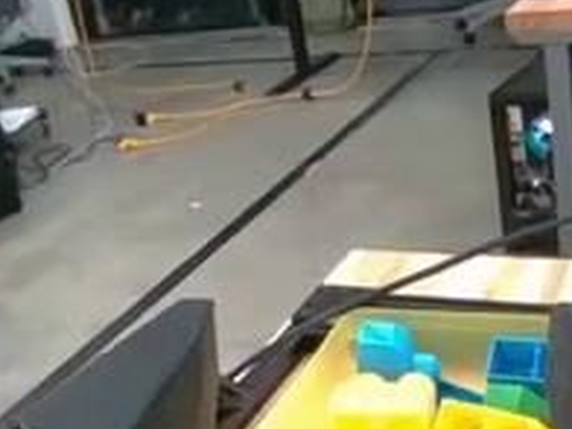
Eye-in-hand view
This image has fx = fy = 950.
**Question:** What depth does the camera see the spot at column 281, row 191 at?
**Answer:** The spot at column 281, row 191 lies at roughly 3.70 m from the camera.

**Question:** What's the distance to the spot at column 299, row 223 from the camera position?
**Answer:** The camera is separated from the spot at column 299, row 223 by 3.39 m.

**Question:** I'd like to know how much farther the spot at column 258, row 27 is than the spot at column 261, row 223 from where the camera is.
**Answer:** The extra depth of the spot at column 258, row 27 over the spot at column 261, row 223 is 2.34 m.

**Question:** What's the distance to the spot at column 462, row 27 from the camera position?
**Answer:** From the viewpoint of this photo, the spot at column 462, row 27 is 5.34 m away.

**Question:** Determine the distance from the spot at column 261, row 223 to the spot at column 299, row 223.
**Answer:** Straight-line distance, the spot at column 261, row 223 to the spot at column 299, row 223: 0.15 m.

**Question:** Please compute the straight-line distance between the spot at column 447, row 182 and the spot at column 258, row 27.
**Answer:** distance from the spot at column 447, row 182 to the spot at column 258, row 27 is roughly 2.65 m

**Question:** Find the depth of the spot at column 272, row 202.
**Answer:** The camera depth at the spot at column 272, row 202 is 3.62 m.

